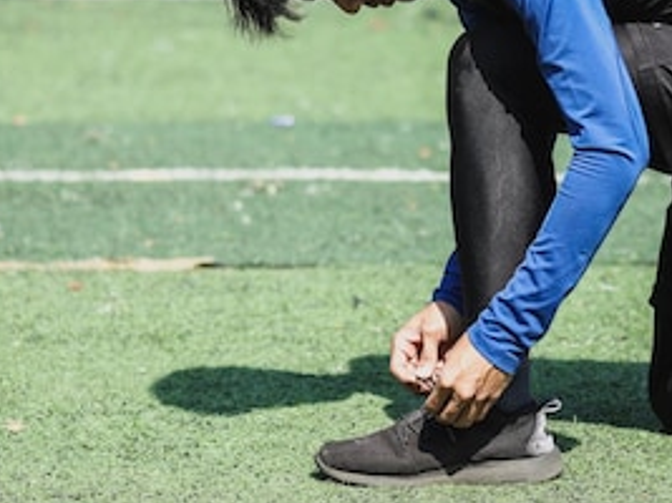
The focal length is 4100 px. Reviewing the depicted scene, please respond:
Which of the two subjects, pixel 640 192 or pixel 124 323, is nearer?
pixel 124 323

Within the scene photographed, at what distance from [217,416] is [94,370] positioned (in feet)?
1.97

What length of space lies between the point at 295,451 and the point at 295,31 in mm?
7853

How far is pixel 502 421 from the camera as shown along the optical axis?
7.58 m

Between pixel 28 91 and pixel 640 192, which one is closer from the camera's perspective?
pixel 640 192

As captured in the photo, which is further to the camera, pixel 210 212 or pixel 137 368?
pixel 210 212

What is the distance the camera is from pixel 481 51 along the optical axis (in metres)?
7.37

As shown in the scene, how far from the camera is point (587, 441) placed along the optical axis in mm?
8068

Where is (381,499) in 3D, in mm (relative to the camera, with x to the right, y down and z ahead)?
(83, 453, 7516)

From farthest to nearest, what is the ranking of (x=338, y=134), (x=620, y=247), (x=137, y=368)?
(x=338, y=134) → (x=620, y=247) → (x=137, y=368)

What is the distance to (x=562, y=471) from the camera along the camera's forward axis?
769cm

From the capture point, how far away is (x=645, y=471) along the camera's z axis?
25.3ft

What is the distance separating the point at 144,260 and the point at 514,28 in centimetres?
326

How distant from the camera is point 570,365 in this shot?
900cm

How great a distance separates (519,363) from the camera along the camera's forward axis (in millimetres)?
7284

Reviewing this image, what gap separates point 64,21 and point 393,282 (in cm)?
610

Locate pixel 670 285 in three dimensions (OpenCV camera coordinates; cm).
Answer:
(64, 7, 788)

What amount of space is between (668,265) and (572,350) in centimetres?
131

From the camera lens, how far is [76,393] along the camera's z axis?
860 centimetres

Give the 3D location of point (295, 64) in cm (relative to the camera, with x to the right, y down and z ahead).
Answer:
(-15, -68, 1487)

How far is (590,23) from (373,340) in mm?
2658

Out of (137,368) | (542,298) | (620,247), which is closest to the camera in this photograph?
(542,298)

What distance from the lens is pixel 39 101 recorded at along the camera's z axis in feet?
45.1
